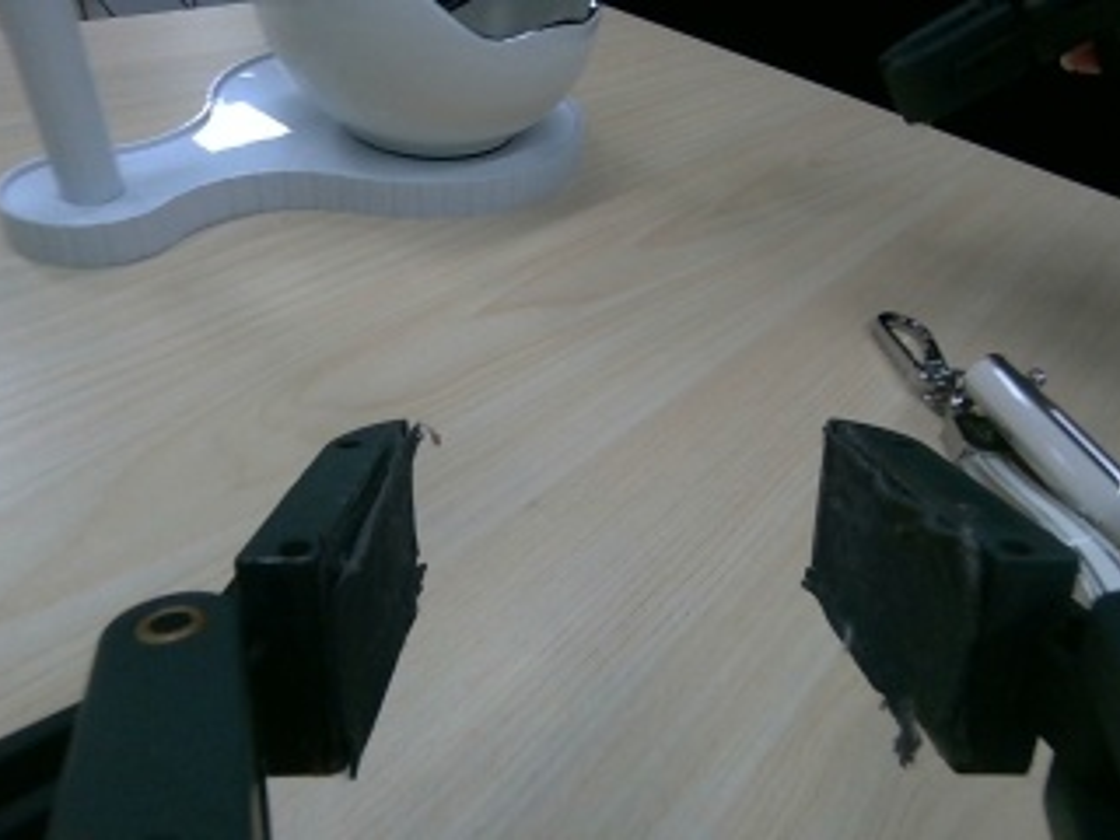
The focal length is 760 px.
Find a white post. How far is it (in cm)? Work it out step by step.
Location: (68, 131)
Edges: (33, 107), (93, 87)
Apparent span = √((93 - 33)² + (107 - 87)²) = 63 px
Actual span ≈ 1.9 cm
Depth = focal length · actual span / apparent span = 760 · 1.9 / 63 = 22.9 cm
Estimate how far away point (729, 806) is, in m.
0.150
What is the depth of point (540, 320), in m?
0.263
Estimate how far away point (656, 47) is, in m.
0.513
